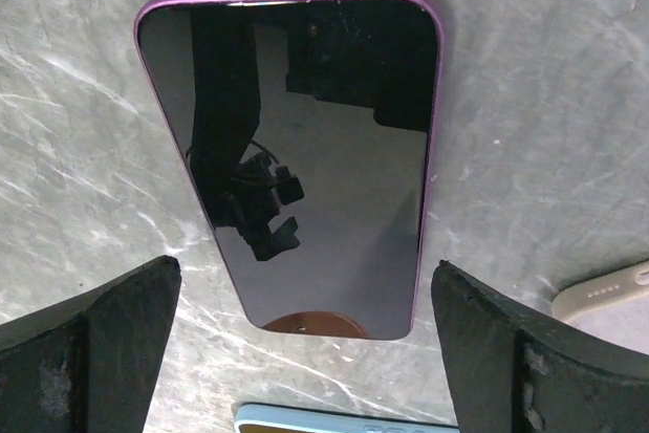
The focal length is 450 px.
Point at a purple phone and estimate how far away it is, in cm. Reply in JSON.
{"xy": [294, 66], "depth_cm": 10.7}
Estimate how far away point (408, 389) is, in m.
0.248
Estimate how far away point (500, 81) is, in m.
0.113
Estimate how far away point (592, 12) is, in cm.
9.9
